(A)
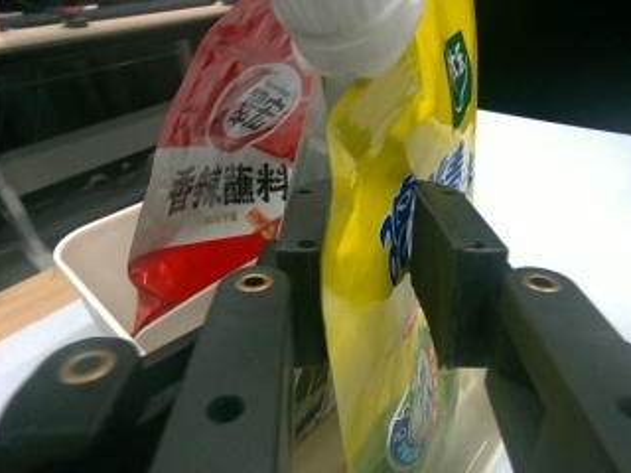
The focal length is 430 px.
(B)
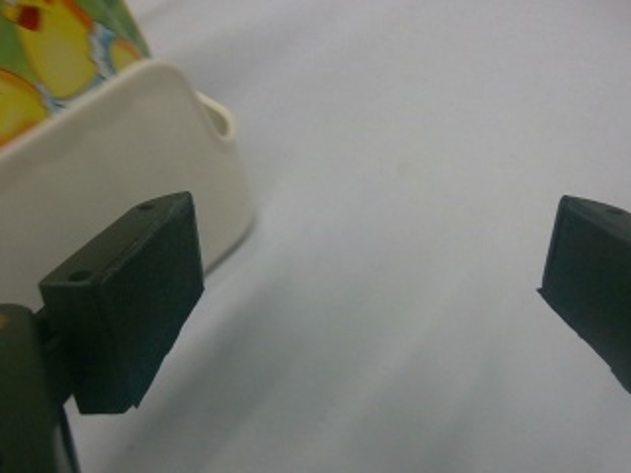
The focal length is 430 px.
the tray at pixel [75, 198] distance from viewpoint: 11.9 cm
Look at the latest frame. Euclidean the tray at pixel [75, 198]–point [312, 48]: 21.2 cm
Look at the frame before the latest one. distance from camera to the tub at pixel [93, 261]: 25.0 cm
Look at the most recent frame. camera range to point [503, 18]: 27.1 cm
